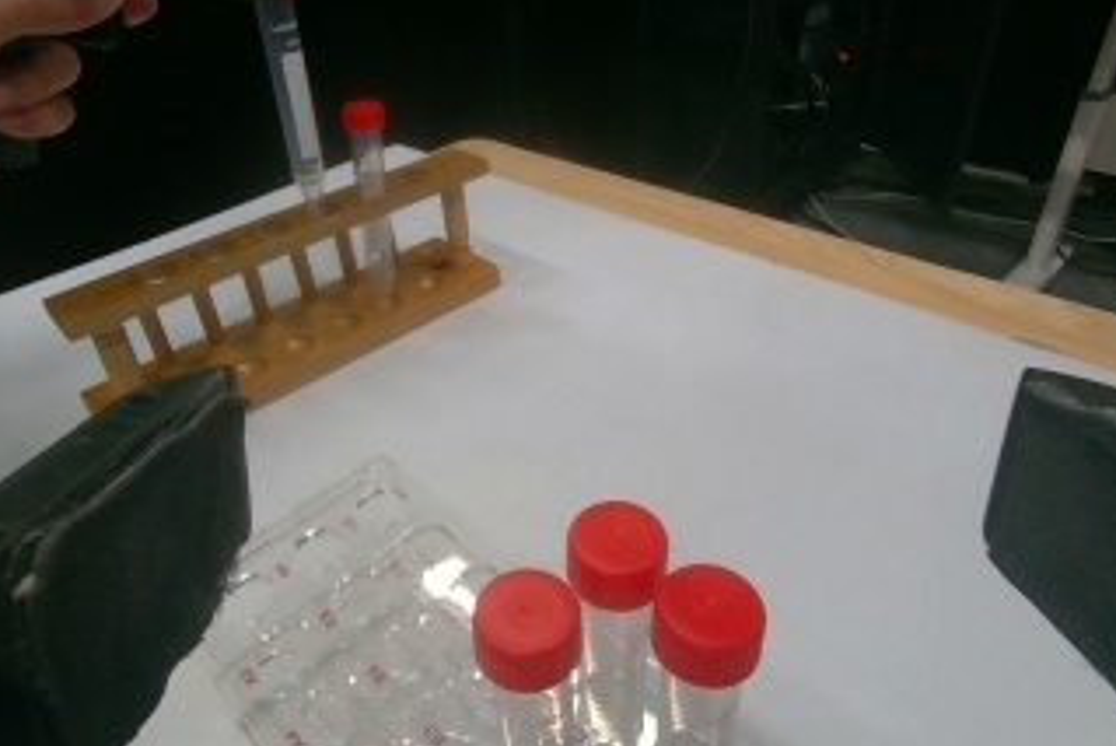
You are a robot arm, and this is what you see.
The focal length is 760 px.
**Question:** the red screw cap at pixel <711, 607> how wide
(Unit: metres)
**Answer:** Roughly 0.019 m.

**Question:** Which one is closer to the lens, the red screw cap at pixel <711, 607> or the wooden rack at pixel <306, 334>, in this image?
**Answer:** The red screw cap, I think.

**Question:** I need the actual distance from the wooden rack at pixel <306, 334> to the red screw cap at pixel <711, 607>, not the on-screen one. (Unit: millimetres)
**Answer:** ~344 mm

